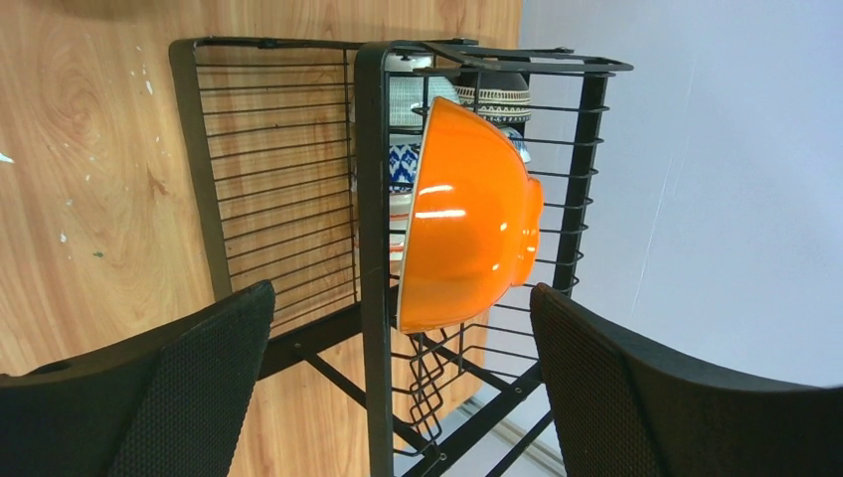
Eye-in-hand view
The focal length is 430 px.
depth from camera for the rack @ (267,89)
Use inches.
It's roughly 14.9 inches from the lens.
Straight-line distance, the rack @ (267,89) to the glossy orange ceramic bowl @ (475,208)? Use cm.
27.7 centimetres or so.
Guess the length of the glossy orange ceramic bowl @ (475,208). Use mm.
My estimate is 97 millimetres.
